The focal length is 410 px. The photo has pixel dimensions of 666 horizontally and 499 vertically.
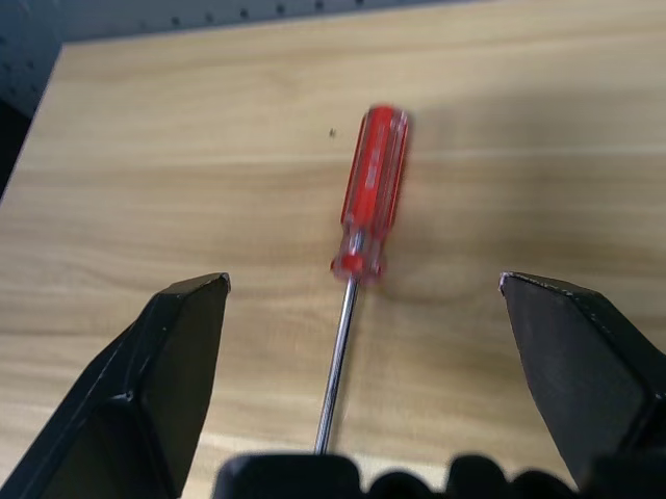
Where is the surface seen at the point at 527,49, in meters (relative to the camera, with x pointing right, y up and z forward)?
(0.099, 0.104, 0.208)

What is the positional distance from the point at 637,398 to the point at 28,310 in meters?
0.280

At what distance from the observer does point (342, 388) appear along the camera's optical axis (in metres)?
0.176

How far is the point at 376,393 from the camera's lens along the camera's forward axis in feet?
0.565

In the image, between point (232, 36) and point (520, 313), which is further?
point (232, 36)

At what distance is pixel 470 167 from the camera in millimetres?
194

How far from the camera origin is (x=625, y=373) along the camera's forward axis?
2.47 inches

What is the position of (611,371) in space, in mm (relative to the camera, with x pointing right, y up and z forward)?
(45, -19, 66)

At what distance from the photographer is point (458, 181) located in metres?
0.193

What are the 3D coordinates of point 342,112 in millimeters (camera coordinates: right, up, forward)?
(6, 76, 223)

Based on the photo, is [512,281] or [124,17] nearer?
[512,281]

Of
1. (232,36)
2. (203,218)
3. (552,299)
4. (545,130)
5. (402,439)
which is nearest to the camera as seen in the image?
(552,299)

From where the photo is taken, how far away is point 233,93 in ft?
0.818

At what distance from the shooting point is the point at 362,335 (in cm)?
18.1

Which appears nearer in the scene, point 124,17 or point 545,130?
point 545,130

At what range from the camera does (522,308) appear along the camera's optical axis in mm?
94

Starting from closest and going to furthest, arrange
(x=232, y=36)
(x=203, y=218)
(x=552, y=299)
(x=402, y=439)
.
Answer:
(x=552, y=299), (x=402, y=439), (x=203, y=218), (x=232, y=36)

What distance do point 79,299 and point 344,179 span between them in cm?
16.1

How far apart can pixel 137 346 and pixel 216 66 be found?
0.788 feet

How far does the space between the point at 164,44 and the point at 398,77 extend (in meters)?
0.169

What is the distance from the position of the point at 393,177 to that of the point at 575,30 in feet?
0.403

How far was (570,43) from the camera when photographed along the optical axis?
0.203 metres

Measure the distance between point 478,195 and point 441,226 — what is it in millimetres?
22
